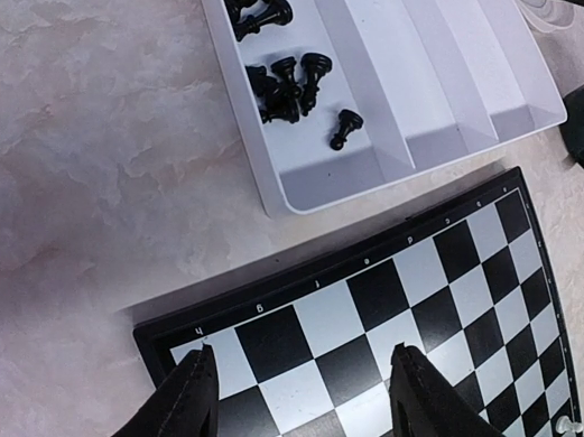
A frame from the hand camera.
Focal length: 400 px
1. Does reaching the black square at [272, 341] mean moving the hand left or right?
Left.
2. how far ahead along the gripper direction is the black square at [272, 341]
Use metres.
About 0.065m.
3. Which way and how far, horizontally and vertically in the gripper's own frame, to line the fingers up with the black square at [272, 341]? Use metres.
0.013m left / 0.068m down.
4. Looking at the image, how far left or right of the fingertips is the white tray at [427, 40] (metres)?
0.099m right.
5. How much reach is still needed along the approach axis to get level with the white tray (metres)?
About 0.233m.
